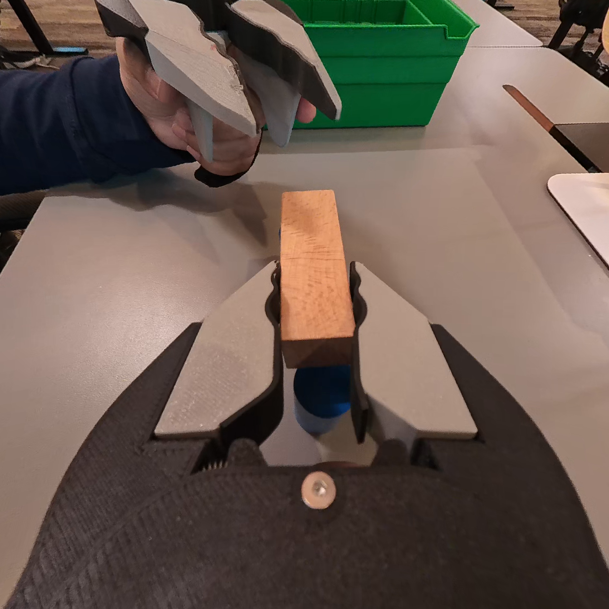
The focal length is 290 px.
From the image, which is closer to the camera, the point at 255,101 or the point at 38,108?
the point at 255,101

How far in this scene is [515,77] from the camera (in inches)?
17.20

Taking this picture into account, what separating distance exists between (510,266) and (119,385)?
315 mm

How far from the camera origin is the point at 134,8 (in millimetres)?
129

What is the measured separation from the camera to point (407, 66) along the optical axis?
29.0 cm

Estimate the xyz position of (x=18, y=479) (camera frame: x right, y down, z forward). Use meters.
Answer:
(-0.156, 0.094, 0.169)

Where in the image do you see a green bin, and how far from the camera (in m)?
(382, 42), 0.268 m

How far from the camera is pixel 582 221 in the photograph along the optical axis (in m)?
0.266

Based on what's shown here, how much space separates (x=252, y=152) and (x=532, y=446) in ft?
0.807

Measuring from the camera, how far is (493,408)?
0.067 m

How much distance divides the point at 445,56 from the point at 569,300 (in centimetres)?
27.2

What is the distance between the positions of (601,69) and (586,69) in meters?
0.086

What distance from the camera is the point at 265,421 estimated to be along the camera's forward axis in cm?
7.3

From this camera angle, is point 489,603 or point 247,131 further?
point 247,131

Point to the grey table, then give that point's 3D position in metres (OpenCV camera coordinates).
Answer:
(122, 283), at (-0.143, -0.017, 0.234)

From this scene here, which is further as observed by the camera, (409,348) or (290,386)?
(290,386)

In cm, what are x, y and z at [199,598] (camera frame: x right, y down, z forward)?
(-1.4, 3.9, 4.1)

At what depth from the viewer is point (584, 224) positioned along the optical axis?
0.869 feet

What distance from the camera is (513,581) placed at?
0.134ft

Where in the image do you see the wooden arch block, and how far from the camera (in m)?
[313, 283], 0.122 m
